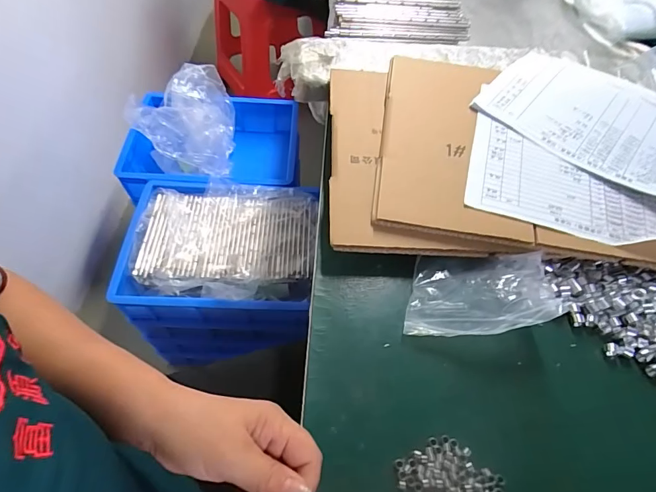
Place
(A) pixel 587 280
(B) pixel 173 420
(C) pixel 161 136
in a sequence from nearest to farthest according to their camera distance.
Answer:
(B) pixel 173 420
(A) pixel 587 280
(C) pixel 161 136

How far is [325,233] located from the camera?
1.406 feet

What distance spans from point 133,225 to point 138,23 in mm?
833

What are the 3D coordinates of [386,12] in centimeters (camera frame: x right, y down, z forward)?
(9.4, -37.3, 62.9)

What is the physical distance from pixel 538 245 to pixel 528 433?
18.0 centimetres

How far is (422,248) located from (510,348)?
0.419 feet

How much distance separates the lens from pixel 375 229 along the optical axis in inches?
16.35

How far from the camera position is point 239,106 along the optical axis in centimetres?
110.3

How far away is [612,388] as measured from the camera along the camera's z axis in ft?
1.22

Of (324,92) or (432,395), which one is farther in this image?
(324,92)

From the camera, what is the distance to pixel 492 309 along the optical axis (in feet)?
1.16

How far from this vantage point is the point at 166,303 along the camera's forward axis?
2.436ft

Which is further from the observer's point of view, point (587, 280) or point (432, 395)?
point (587, 280)

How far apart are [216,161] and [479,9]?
25.03 inches

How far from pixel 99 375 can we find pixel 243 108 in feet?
3.15

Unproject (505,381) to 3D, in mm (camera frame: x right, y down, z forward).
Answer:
(164, 126, 364)

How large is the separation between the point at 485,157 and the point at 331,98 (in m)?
0.21

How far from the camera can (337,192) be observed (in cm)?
43.9

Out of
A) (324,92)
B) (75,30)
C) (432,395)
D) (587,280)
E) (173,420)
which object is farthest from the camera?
(75,30)

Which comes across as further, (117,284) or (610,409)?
(117,284)

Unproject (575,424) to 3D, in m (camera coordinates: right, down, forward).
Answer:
(0.221, 0.159, 0.351)

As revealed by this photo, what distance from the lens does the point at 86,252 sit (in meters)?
1.37

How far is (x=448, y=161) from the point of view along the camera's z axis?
45.3cm
